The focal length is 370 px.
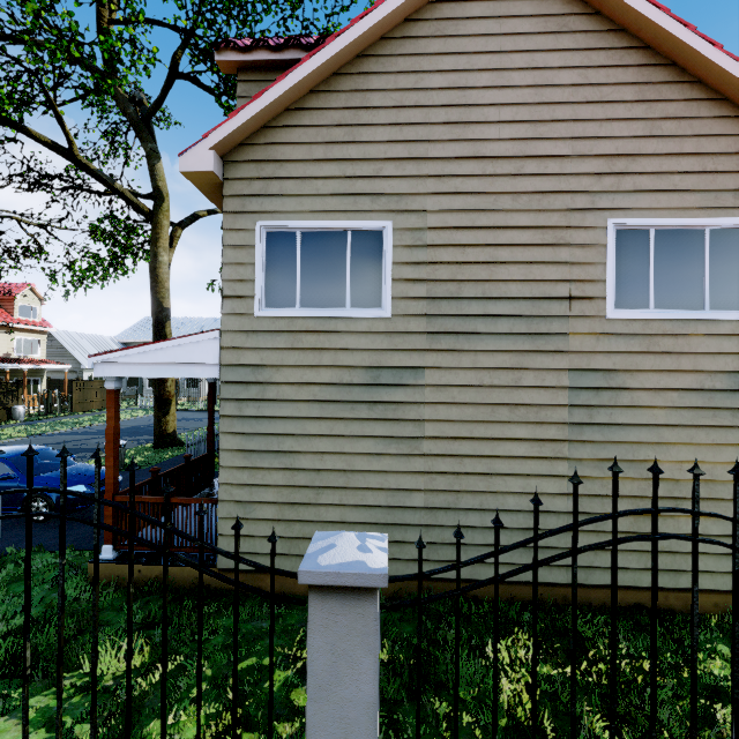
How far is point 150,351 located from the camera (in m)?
5.53

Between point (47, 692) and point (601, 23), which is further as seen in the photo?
point (601, 23)

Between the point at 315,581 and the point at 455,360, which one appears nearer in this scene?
the point at 315,581

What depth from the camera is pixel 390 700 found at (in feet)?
12.1

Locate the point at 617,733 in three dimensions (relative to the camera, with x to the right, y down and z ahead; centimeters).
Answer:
(227, 333, 338)

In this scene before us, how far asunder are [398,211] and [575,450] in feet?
13.8

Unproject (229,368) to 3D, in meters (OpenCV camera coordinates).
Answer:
(-2.07, -0.01, 5.46)

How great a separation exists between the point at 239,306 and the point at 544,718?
588 centimetres

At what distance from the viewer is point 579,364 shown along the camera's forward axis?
518cm

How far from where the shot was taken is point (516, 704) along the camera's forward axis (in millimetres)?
3660

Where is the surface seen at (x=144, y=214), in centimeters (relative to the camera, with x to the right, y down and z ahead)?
(-933, -645, 1535)

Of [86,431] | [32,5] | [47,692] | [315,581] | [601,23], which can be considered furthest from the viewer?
[86,431]

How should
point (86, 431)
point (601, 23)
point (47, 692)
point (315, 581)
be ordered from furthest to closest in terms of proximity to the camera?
point (86, 431) > point (601, 23) > point (47, 692) > point (315, 581)

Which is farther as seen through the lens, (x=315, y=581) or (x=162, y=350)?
(x=162, y=350)

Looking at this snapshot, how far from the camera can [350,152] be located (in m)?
5.36

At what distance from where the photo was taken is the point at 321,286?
5.44m

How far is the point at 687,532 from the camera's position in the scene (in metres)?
5.09

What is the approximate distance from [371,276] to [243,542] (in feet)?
14.2

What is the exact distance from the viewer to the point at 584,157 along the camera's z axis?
5.21 metres

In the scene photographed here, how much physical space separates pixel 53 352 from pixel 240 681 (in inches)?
1574

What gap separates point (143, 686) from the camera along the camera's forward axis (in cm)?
377

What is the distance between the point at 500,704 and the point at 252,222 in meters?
6.46

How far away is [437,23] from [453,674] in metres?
8.38
